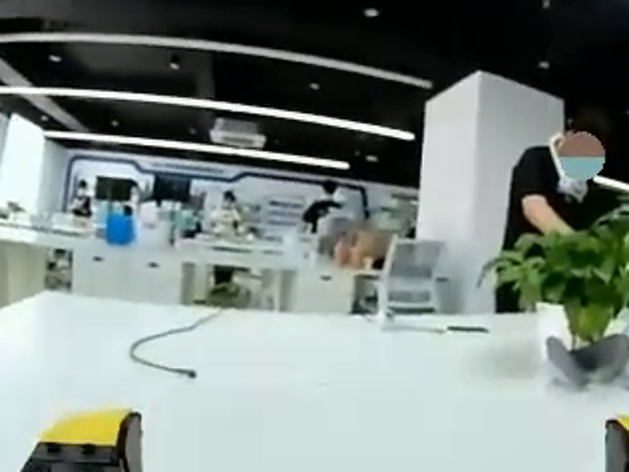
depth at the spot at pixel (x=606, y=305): 0.63 m
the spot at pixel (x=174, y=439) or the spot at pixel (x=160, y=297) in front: the spot at pixel (x=174, y=439)
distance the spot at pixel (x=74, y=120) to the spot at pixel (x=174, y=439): 5.86 m
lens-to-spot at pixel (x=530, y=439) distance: 0.43 m
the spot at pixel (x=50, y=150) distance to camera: 4.70 m
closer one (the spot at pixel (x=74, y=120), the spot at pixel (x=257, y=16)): the spot at pixel (x=257, y=16)
